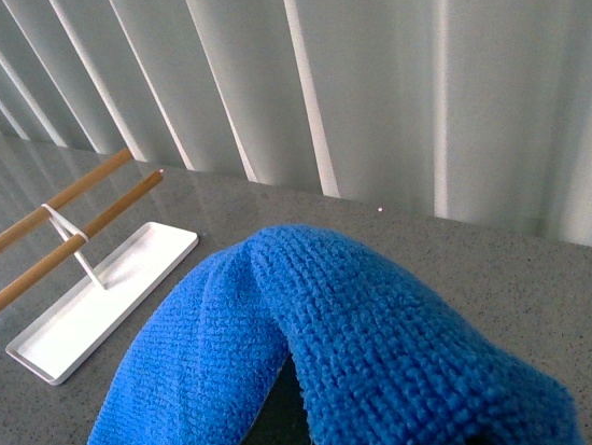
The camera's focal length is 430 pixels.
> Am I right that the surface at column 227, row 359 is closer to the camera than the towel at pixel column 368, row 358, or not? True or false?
False.
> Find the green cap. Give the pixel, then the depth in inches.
I don't see the green cap anywhere in the frame.
